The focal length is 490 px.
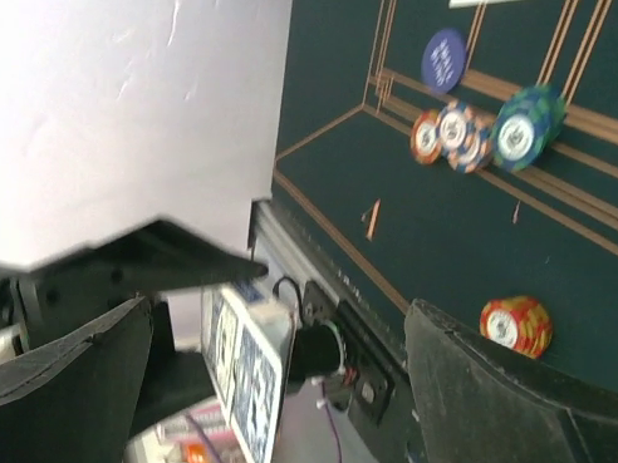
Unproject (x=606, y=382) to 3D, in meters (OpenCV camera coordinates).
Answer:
(0.180, 0.091, 0.304)

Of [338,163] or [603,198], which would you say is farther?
[338,163]

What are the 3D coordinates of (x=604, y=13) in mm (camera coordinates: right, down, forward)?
(165, -122, 286)

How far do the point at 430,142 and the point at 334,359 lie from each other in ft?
0.92

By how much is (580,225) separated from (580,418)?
280 millimetres

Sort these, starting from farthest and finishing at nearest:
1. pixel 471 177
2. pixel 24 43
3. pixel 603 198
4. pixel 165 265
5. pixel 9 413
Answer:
pixel 24 43 → pixel 471 177 → pixel 603 198 → pixel 165 265 → pixel 9 413

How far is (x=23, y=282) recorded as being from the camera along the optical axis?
0.23 meters

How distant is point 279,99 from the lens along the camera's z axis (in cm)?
72.6

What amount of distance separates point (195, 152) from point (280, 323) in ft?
1.76

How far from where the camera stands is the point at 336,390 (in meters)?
0.62

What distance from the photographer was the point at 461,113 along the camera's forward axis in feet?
1.20

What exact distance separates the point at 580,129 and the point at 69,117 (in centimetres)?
57.8

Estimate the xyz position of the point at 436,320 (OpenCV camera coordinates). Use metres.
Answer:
(0.031, 0.022, 0.122)

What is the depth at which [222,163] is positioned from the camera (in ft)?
2.44

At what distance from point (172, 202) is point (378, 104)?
38.6cm

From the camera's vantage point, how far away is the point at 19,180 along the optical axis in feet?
2.09

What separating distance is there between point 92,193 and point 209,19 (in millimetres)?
289

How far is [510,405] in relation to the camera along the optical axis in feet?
0.27

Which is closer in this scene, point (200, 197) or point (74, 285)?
point (74, 285)

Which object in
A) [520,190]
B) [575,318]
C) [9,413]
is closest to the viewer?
[9,413]

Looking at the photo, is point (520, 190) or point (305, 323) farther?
point (305, 323)

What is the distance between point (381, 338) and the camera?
525 millimetres

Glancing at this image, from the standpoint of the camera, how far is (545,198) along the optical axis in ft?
1.08
